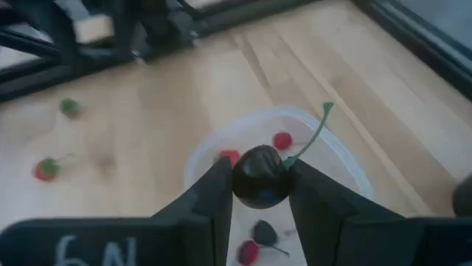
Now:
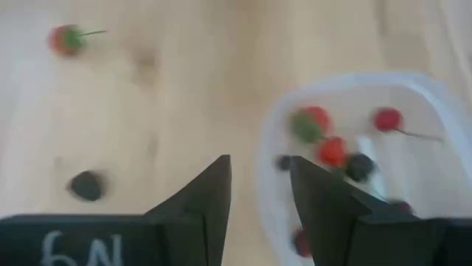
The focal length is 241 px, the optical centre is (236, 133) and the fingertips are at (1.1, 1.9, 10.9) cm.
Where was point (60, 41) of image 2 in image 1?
[43, 170]
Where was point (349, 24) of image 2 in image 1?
[241, 88]
